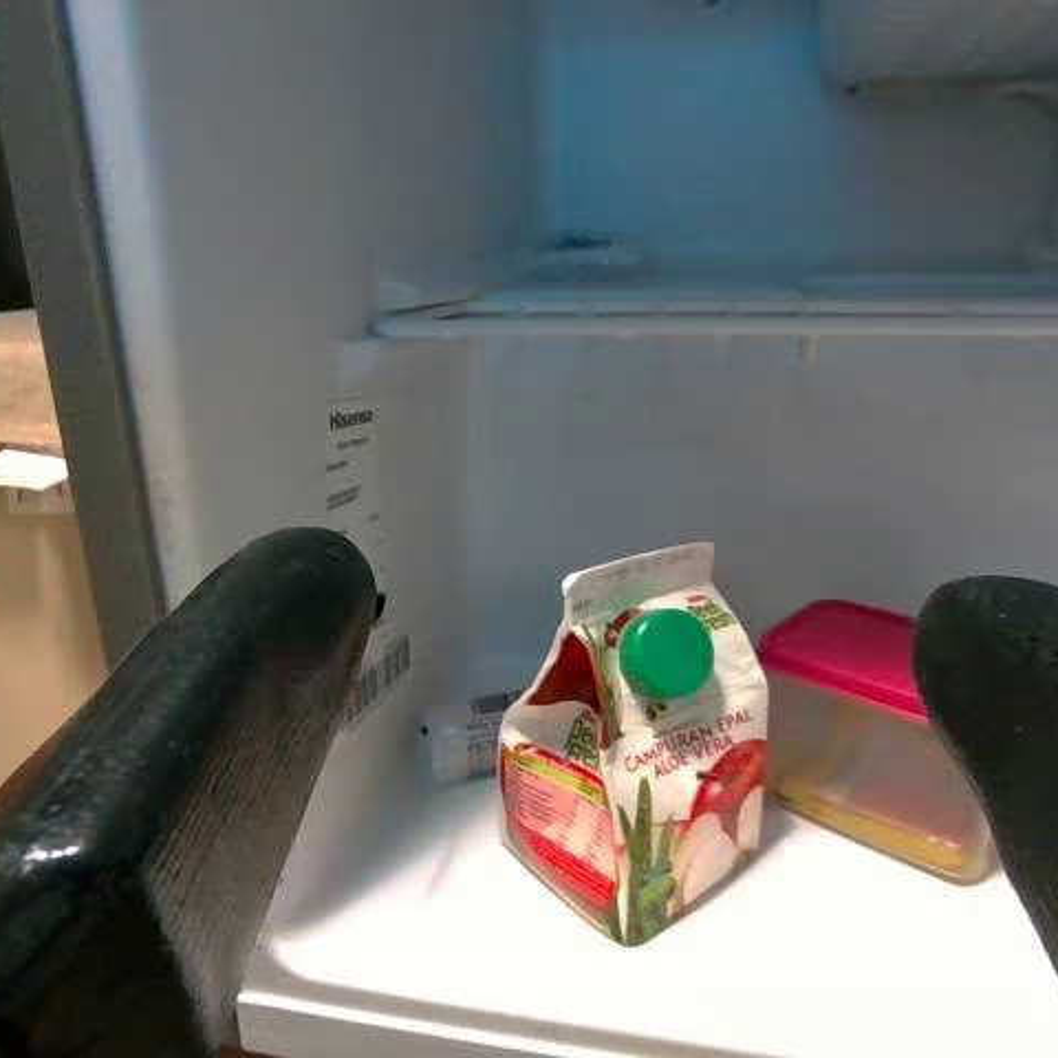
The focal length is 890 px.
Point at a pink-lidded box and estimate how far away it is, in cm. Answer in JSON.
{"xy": [893, 735], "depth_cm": 29.8}
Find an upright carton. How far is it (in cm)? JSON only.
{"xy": [635, 739], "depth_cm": 27.7}
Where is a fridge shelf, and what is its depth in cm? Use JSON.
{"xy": [794, 970], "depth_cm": 27.0}
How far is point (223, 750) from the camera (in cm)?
6.8
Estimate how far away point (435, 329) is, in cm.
30.5
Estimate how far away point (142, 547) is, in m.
0.238
